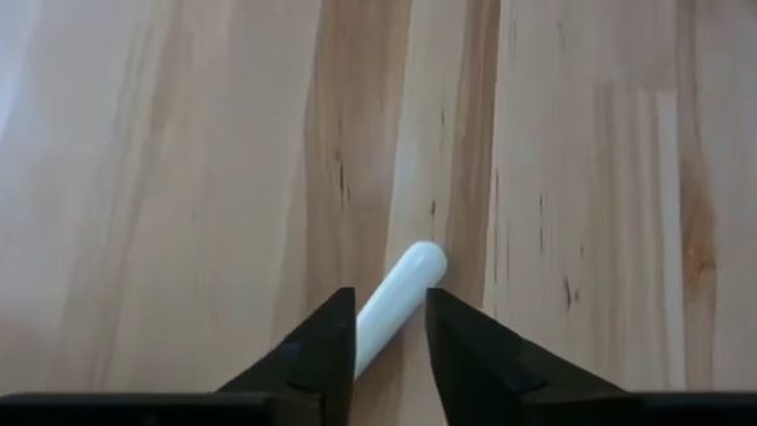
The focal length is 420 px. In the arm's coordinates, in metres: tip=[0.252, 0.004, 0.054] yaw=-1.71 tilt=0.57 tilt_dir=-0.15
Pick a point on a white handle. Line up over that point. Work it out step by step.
White handle: pixel (402, 286)
Where the gripper would land: (382, 315)
Error right in the picture: about 0.009 m
Error up in the picture: about 0.012 m
Picture right, in the arm's axes = (cos(yaw), sin(yaw)) = (cos(-1.71), sin(-1.71)) = (-0.139, -0.990)
Picture up, in the arm's axes = (-sin(yaw), cos(yaw)) = (0.990, -0.139)
Move = error right * picture right + error up * picture up = 0.009 * (-0.139, -0.990) + 0.012 * (0.990, -0.139) = (0.011, -0.011) m
Target = tip + move = (0.252, 0.004) + (0.011, -0.011) = (0.263, -0.007) m
Length of the move = sqrt(0.011^2 + (-0.011)^2) = 0.016 m
Lined up already (within 0.02 m)? 0.016 < 0.02, so yes
